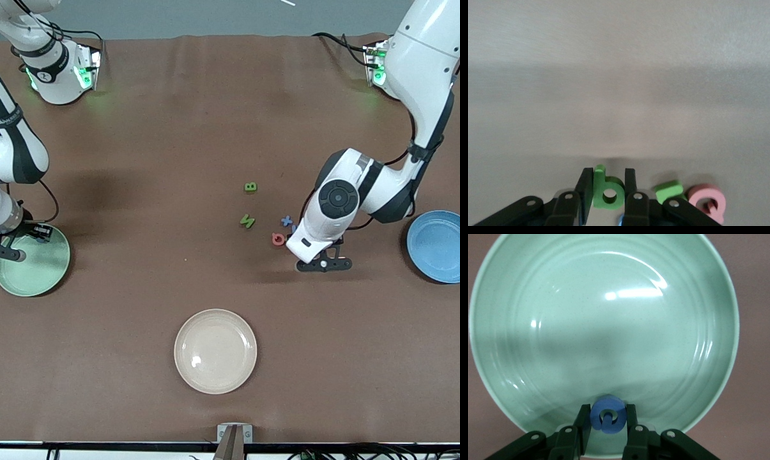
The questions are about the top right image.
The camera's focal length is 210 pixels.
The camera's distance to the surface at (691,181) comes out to 7.1 in.
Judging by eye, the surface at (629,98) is 6.6 in from the camera.
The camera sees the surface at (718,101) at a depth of 6.5 in.
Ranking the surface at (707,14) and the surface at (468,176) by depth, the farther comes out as the surface at (468,176).
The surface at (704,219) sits 3.9 in from the camera.
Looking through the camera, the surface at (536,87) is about 6.7 in away.
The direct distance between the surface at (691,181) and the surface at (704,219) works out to 3.4 in.
